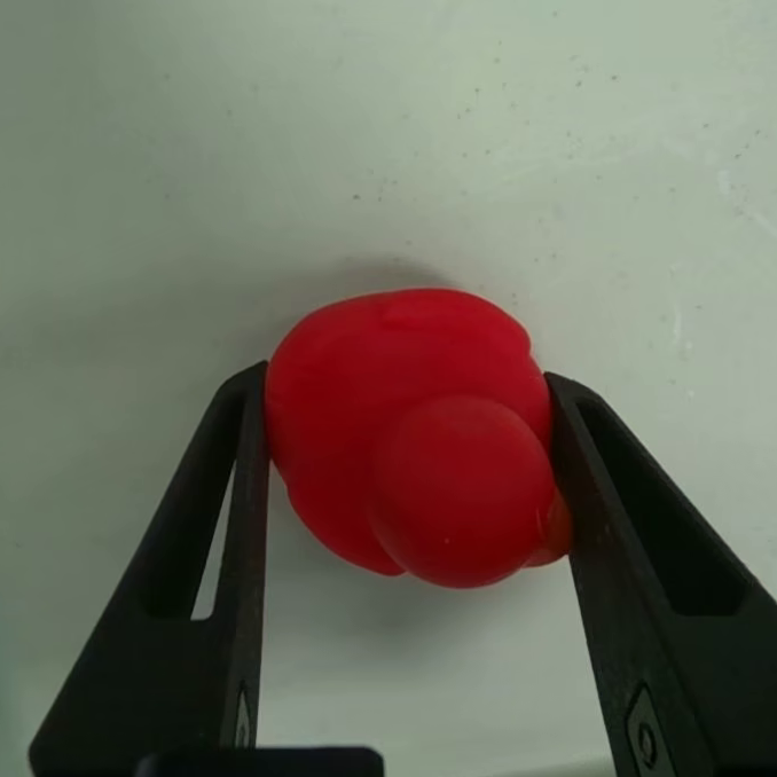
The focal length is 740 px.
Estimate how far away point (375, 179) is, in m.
0.122
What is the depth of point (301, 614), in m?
0.141
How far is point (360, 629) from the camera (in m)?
0.142
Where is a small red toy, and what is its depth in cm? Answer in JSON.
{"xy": [415, 436], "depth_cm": 10.7}
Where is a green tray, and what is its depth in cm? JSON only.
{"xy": [644, 172], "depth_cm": 12.1}
